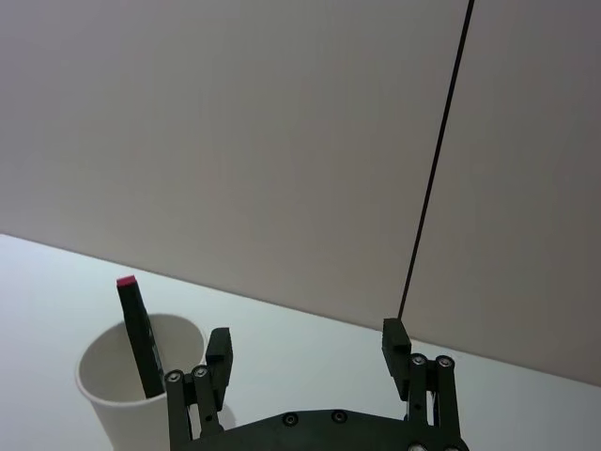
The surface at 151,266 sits 544 mm from the camera.
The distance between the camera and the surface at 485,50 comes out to 304 mm.
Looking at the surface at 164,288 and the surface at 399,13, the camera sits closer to the surface at 399,13.
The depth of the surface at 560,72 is 294 mm.
